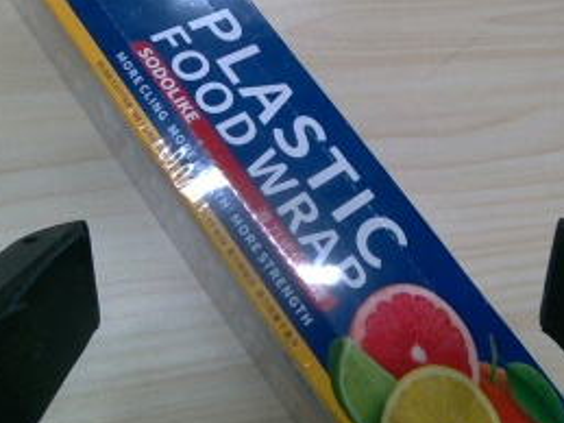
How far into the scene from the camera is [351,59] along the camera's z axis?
204 millimetres

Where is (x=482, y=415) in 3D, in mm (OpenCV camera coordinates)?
(46, 47, 110)

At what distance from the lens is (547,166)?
0.205 metres

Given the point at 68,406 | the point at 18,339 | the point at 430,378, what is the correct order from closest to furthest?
the point at 18,339 < the point at 430,378 < the point at 68,406

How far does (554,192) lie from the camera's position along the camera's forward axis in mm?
202

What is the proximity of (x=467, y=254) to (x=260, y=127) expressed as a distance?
0.349 feet

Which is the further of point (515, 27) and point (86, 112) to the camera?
point (515, 27)

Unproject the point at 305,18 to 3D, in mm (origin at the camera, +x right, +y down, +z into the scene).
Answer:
(10, -84, 206)

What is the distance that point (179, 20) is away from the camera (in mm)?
128

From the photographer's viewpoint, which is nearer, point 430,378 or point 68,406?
point 430,378

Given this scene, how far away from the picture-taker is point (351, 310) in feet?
0.364

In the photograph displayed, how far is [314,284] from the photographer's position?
0.365 ft

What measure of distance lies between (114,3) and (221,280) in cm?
8.0

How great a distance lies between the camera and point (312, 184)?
0.393 ft

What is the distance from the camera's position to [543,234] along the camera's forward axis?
0.194 m

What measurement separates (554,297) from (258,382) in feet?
0.318

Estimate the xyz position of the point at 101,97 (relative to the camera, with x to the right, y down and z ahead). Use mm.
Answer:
(-50, -32, 130)

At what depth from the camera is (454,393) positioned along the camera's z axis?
4.34 inches

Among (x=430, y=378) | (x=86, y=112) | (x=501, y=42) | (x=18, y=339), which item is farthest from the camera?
(x=501, y=42)

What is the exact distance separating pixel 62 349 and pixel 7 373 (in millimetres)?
15

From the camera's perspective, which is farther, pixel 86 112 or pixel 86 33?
pixel 86 112

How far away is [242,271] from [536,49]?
197 mm

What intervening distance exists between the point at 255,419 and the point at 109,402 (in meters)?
0.046
